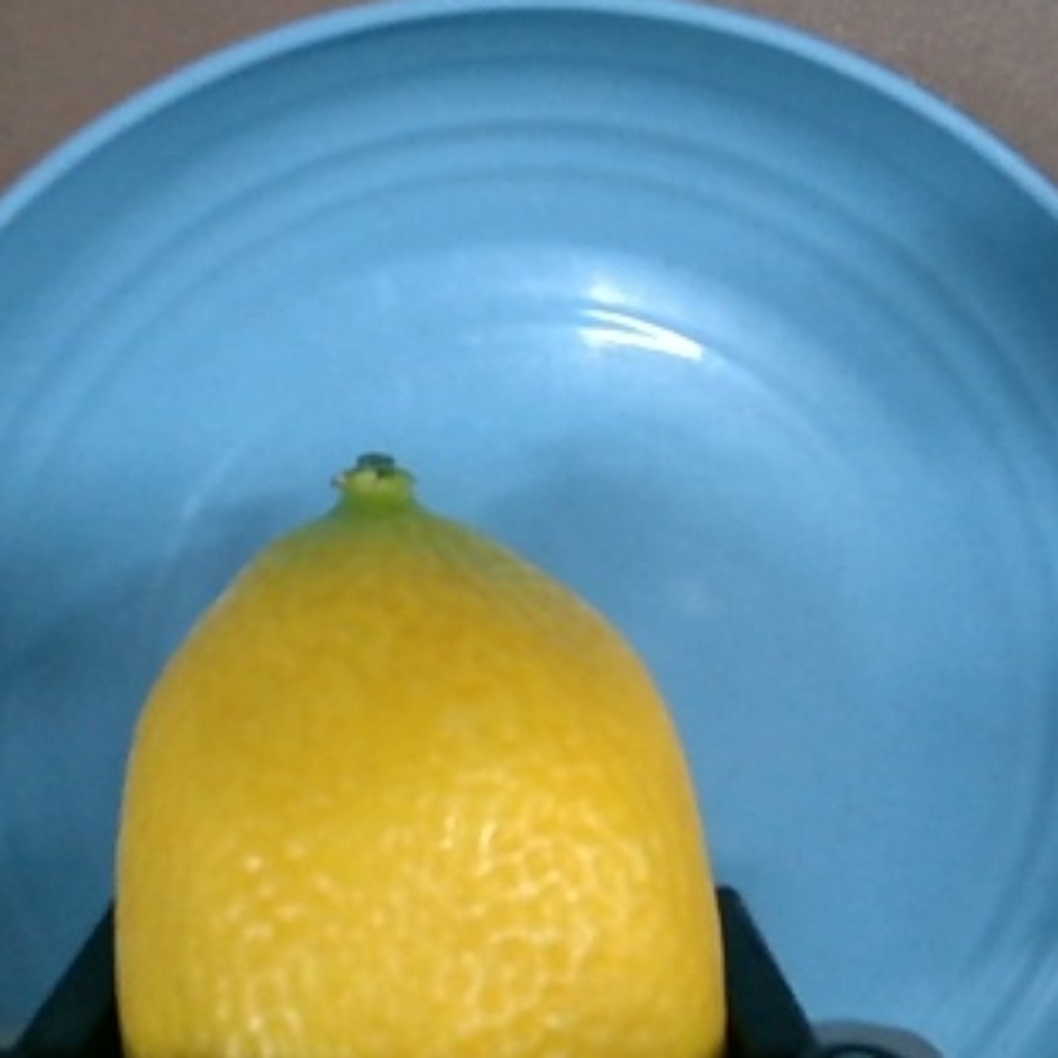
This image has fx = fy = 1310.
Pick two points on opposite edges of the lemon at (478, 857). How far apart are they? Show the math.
Actual size ≈ 5.2 cm
Edge pixels: (119, 857), (705, 857)
Apparent size = 705 - 119 = 586 px
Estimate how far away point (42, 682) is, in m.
0.173
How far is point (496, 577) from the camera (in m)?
0.126
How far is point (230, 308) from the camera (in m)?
0.168
